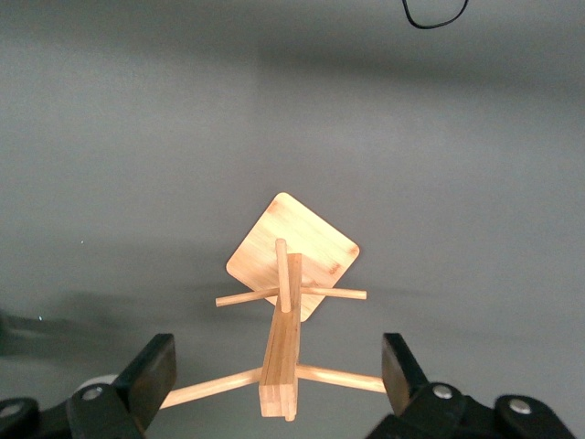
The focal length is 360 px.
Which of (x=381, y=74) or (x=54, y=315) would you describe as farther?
(x=54, y=315)

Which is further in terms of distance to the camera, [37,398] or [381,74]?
[37,398]

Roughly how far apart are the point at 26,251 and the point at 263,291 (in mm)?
439

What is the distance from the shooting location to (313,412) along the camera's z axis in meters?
0.635

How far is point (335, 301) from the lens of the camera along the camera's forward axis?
1.957 feet

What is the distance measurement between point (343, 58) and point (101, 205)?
45.0 cm

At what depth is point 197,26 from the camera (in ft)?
1.735

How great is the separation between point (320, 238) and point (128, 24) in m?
0.439

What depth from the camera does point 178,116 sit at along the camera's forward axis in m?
0.551

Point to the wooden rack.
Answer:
[290,266]

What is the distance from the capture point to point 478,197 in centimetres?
56.3

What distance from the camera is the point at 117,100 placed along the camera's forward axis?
548 mm

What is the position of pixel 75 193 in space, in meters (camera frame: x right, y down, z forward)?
(-0.359, -0.045, 0.573)

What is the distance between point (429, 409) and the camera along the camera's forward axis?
97 mm

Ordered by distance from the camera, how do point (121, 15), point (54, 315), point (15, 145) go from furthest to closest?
point (54, 315) → point (15, 145) → point (121, 15)

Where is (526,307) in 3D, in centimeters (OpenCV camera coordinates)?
(39.1, 14.7, 59.2)

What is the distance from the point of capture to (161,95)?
54.6 centimetres

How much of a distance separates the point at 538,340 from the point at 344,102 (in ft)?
1.709
